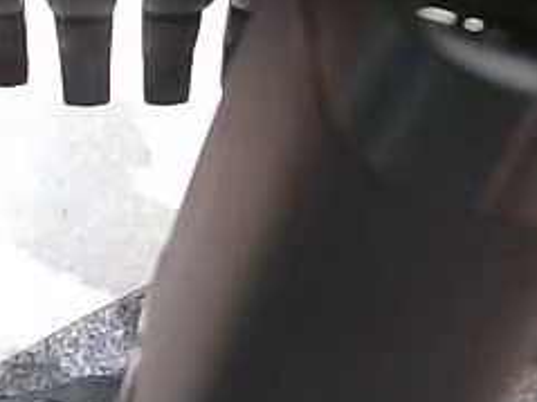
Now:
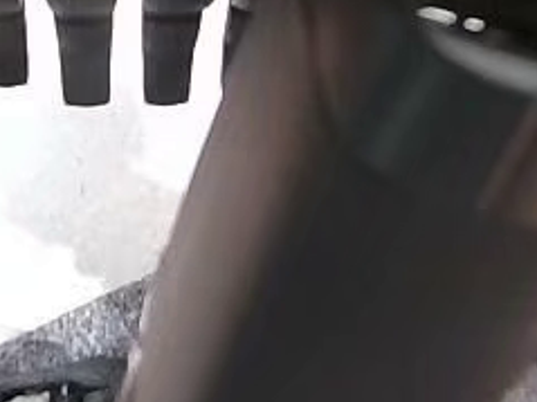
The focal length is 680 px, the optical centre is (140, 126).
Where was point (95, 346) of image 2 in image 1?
[83, 366]
